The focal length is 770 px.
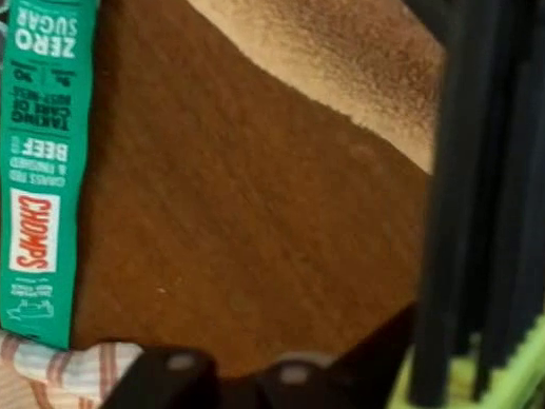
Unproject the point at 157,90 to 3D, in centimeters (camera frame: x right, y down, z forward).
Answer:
(-4.6, -4.6, 31.6)

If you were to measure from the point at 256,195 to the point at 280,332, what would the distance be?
70mm

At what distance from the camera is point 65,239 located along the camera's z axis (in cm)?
34.8

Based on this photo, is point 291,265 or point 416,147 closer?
point 416,147

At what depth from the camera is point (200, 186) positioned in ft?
1.083

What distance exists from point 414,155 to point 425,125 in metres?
0.016

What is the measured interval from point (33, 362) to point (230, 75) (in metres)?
0.185

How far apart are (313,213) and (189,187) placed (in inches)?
2.16

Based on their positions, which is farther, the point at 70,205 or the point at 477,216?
the point at 70,205

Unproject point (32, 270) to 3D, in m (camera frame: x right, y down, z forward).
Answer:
(-0.109, 0.030, 0.354)

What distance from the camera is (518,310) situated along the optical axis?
0.108 metres

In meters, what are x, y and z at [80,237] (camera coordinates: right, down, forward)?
(-0.089, 0.016, 0.361)

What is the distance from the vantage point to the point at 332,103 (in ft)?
0.943

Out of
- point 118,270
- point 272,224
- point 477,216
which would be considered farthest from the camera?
point 118,270

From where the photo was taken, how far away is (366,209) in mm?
313

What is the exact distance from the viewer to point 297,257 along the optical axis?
0.333 metres

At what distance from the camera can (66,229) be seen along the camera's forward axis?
0.344 metres

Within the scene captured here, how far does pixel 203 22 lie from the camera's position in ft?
0.977

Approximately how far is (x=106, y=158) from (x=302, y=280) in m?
0.099

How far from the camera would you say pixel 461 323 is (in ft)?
0.347

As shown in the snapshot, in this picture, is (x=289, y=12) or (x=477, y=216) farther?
(x=289, y=12)

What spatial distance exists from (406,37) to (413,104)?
24 millimetres

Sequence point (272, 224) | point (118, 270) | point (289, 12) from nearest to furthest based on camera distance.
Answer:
point (289, 12), point (272, 224), point (118, 270)
